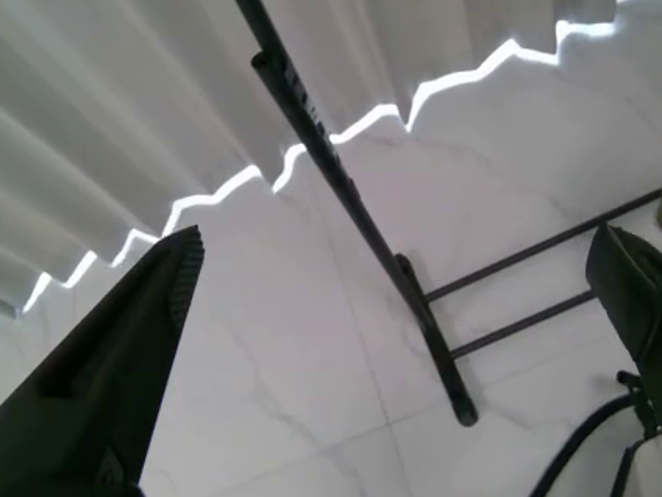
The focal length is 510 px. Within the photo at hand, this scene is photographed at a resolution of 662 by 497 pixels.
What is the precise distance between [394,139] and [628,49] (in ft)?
2.08

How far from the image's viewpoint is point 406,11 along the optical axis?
1221mm

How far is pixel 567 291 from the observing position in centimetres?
101.0

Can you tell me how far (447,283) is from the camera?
111.8 cm

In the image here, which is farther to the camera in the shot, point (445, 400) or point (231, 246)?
point (231, 246)

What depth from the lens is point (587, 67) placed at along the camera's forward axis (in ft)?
4.17

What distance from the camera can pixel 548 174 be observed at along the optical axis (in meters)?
1.16

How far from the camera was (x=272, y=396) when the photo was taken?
3.733 ft

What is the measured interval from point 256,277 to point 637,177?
0.92m

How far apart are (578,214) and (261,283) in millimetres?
767

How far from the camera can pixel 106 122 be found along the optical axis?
1.26 metres

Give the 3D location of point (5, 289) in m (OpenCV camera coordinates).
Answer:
(-0.944, 0.121, 1.510)

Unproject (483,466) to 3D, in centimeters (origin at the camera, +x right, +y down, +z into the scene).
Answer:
(27.9, 39.9, 91.1)

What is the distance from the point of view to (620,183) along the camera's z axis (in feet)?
3.55

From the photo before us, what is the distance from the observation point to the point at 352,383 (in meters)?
1.09

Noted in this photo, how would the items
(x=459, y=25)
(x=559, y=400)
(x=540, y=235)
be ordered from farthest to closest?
(x=459, y=25) → (x=540, y=235) → (x=559, y=400)

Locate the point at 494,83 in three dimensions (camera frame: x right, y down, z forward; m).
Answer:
(0.442, -0.445, 1.357)

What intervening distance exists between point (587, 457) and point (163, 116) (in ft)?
3.87

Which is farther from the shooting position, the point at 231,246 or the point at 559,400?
the point at 231,246

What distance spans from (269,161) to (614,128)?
0.87 meters

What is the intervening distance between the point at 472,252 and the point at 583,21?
2.359 ft

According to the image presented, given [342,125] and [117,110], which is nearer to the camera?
[117,110]

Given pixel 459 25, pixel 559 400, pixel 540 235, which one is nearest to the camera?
pixel 559 400
